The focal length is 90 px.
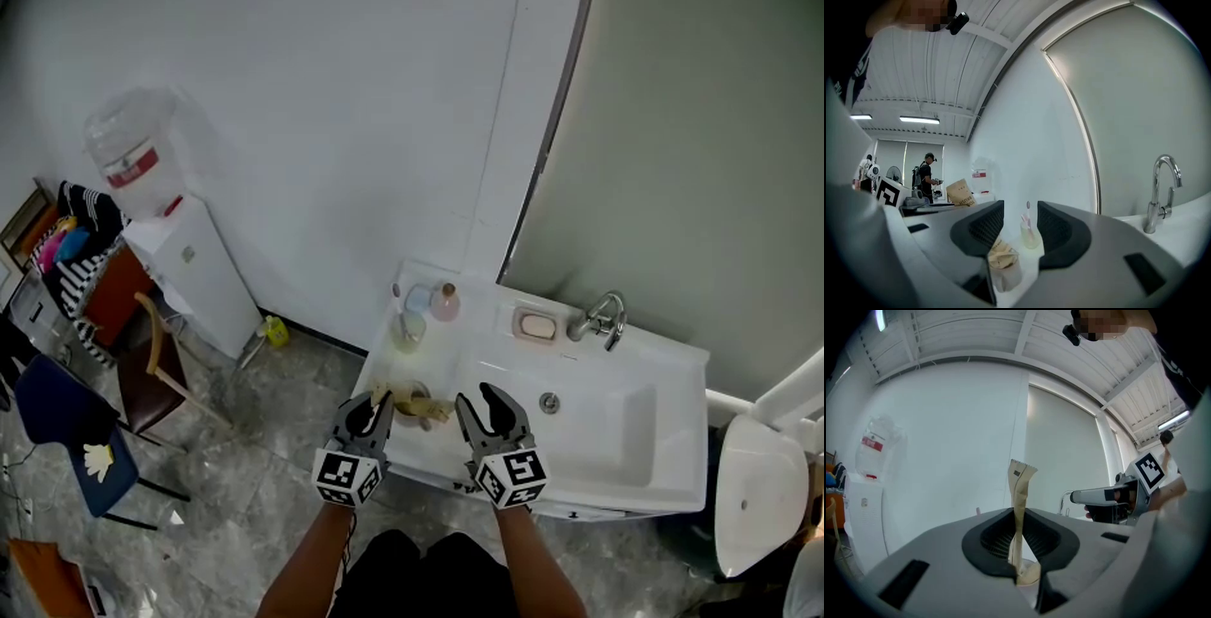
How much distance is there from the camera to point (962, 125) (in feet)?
9.552

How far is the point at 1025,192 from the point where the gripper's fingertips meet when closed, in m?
0.636

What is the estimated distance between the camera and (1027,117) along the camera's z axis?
0.749 metres

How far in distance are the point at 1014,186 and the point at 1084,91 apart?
0.977 m

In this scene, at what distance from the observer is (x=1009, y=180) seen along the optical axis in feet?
2.911

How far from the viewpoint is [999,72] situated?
4.068 feet

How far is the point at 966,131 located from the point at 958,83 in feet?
7.275

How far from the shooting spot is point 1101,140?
429 millimetres

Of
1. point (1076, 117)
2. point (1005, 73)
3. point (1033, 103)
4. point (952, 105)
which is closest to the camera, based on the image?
point (1076, 117)

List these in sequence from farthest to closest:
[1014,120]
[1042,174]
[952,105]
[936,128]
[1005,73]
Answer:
[936,128]
[952,105]
[1005,73]
[1014,120]
[1042,174]

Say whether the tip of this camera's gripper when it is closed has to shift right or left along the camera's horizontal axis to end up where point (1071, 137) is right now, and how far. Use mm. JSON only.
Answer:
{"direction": "right", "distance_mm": 285}

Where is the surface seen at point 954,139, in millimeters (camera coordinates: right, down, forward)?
(-2871, -614, 3454)

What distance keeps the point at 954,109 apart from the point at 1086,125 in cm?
284.8

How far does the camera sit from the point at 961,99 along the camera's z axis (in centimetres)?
185.6

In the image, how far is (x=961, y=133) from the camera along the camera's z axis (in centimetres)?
338.7

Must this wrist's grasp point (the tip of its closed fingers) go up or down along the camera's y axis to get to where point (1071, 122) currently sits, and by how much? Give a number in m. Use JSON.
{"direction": "up", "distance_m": 0.229}

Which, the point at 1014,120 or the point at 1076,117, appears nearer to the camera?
the point at 1076,117

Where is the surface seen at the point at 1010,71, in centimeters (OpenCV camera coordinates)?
(-14.8, -134.4, 117.4)

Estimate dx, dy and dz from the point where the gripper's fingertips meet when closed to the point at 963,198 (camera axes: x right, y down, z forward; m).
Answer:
(-0.111, 0.042, 0.056)

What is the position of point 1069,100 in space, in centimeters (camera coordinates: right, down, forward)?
(30.5, -32.9, 46.8)

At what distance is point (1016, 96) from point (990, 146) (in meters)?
0.840

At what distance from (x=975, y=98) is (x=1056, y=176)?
246.3cm

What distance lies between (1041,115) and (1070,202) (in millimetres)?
584

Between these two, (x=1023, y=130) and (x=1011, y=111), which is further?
(x=1011, y=111)

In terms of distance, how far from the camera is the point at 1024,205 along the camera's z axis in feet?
2.213

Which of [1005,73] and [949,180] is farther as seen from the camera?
[949,180]

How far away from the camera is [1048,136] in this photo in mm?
569
